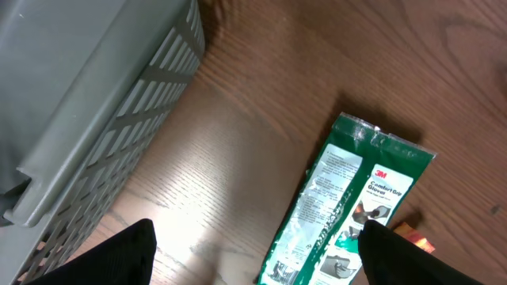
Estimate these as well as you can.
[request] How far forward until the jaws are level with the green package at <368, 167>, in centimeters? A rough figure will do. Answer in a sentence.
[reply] For the fingertips to be even with the green package at <368, 167>, the arm must advance 22 centimeters.
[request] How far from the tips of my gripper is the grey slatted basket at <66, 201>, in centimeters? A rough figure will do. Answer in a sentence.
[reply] The distance separating the grey slatted basket at <66, 201> from the fingertips is 15 centimeters.
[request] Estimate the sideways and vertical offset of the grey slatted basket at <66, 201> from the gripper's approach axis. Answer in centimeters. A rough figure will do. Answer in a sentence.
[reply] To line the gripper up with the grey slatted basket at <66, 201> in its own frame, it should move 13 centimeters to the left and 4 centimeters down.
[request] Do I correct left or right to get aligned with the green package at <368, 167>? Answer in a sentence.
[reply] To center on the green package at <368, 167>, the arm must translate right.
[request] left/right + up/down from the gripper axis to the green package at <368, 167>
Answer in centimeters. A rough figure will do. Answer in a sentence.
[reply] The sideways and vertical offset from the gripper's axis to the green package at <368, 167> is 15 centimeters to the right and 11 centimeters down.
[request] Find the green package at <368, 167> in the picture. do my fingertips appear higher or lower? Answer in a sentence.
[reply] In the picture, the fingertips appear lower than the green package at <368, 167>.
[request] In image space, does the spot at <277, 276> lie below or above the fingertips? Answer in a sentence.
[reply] In the camera image, the spot at <277, 276> is below the fingertips.
